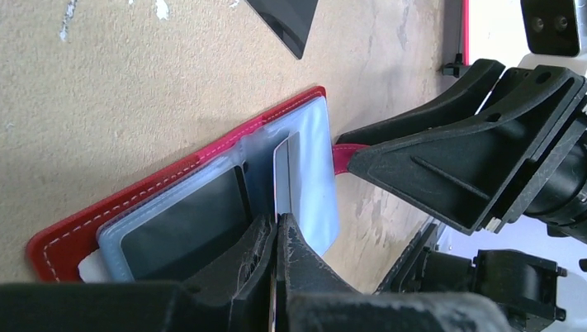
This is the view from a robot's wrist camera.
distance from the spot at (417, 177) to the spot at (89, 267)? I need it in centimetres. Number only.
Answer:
16.5
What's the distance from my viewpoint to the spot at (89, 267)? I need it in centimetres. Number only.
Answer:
10.1
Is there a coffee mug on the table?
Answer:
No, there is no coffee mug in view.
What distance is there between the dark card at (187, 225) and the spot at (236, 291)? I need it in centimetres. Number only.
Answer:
6.4
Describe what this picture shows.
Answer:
Black gripper jaws work over an open wallet-like item with stitched edges and a pale blue inside on a worn beige surface, while another black gripper at the right holds a tab at its edge.
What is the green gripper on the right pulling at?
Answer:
The gripper on the right is black, not green, and it is holding a pinkish-red tab.
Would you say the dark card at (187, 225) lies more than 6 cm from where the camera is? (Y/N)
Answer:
Y
